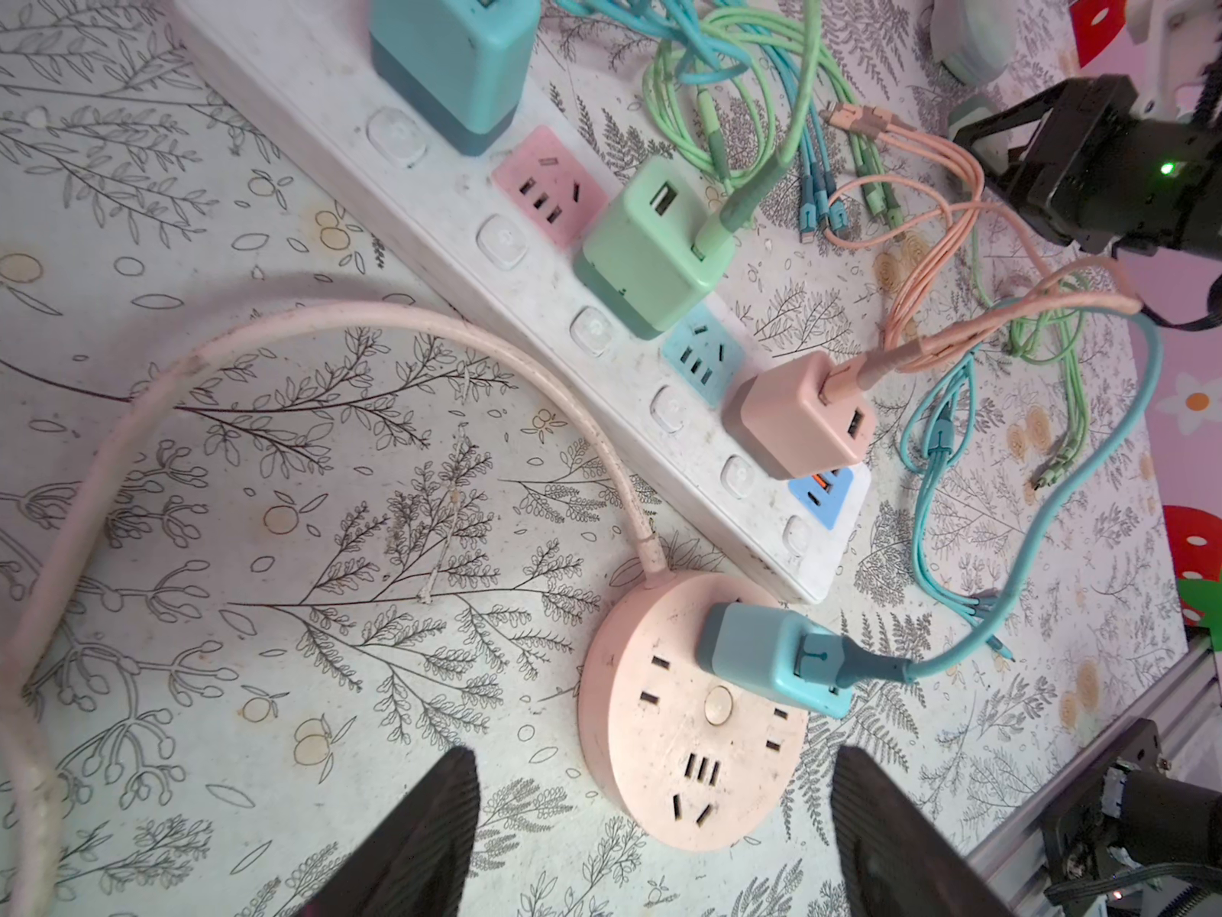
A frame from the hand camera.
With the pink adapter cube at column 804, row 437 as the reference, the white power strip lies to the left in the picture.
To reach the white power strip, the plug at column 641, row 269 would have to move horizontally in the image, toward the left.
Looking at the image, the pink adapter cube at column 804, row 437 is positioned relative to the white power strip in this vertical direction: down.
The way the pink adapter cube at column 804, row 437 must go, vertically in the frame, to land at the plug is up.
